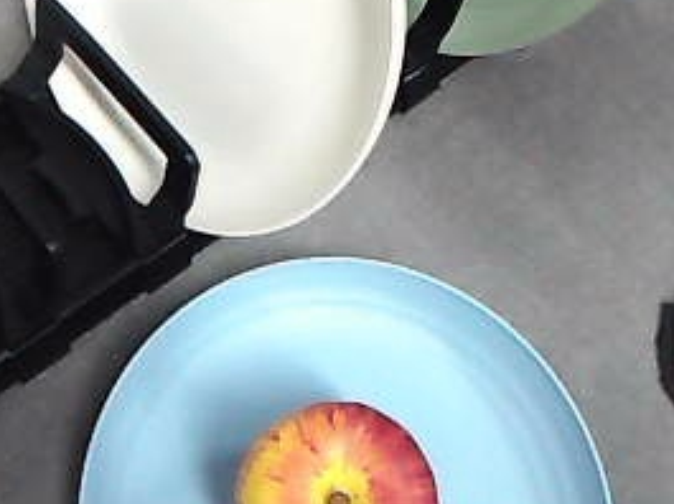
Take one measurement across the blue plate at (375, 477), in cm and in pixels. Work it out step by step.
Physical size ≈ 20.0 cm
Endpoints: (85, 477), (604, 477)
Apparent size = 604 − 85 = 519 px
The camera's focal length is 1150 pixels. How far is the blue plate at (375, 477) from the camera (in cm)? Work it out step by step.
Distance from the camera = focal length × physical size ÷ apparent size = 1150 × 20.0 ÷ 519 = 44.3 cm
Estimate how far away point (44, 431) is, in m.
0.462
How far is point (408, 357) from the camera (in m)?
0.484
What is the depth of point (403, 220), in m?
0.534
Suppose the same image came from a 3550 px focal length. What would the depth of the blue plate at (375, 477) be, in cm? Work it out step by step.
Distance from the camera = focal length × physical size ÷ apparent size = 3550 × 20.0 ÷ 519 = 136.8 cm
